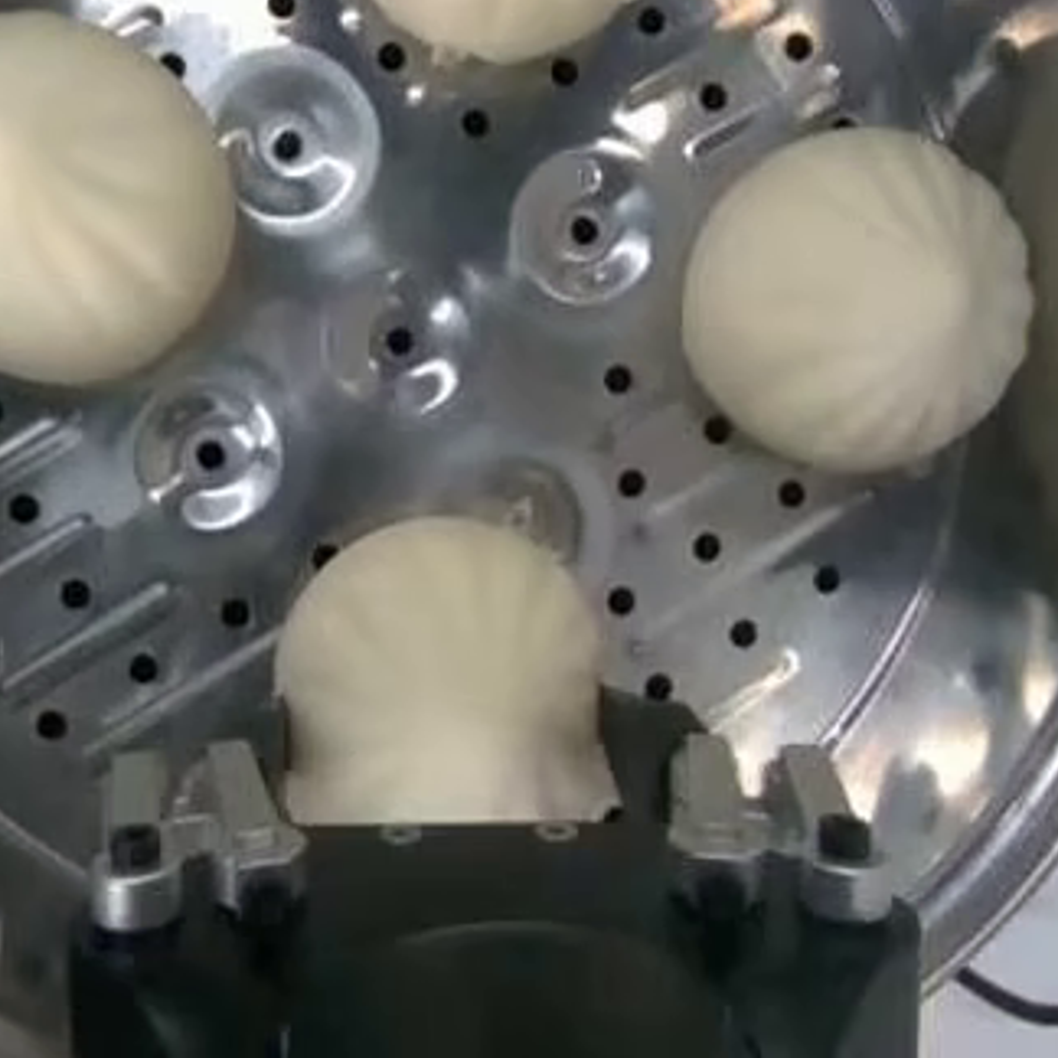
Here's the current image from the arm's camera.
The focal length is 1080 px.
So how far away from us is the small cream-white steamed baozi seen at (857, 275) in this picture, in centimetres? about 20.9 cm
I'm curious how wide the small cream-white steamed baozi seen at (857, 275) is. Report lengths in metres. about 0.070 m
